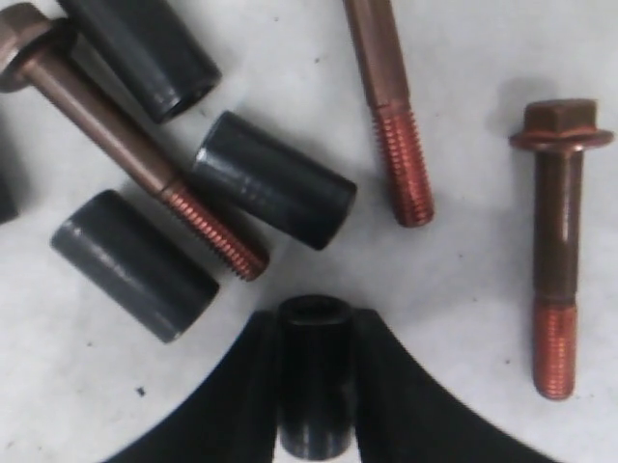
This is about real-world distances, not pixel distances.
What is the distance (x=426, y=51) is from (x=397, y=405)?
81mm

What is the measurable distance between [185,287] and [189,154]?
32mm

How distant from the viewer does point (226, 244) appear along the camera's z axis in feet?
0.37

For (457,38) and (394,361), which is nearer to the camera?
(394,361)

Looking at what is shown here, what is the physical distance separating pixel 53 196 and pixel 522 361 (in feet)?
0.42

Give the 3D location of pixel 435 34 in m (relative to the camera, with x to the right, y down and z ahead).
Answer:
(0.030, -0.042, 0.115)

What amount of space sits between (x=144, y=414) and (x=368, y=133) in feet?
0.31

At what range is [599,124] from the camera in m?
0.12

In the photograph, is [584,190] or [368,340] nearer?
[368,340]

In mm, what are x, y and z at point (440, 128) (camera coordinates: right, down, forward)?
(33, -20, 119)

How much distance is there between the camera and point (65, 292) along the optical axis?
12.2 centimetres

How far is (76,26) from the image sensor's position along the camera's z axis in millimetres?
102

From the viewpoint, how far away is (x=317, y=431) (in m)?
0.10

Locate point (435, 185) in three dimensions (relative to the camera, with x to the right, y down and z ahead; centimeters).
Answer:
(3.2, -0.6, 12.1)

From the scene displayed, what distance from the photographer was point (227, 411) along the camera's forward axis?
0.07 m

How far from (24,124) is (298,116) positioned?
6.5cm

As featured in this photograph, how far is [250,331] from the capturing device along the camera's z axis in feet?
0.33

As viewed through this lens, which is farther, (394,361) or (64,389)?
(64,389)

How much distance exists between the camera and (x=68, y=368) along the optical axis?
12.5 cm

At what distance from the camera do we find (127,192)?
0.386ft
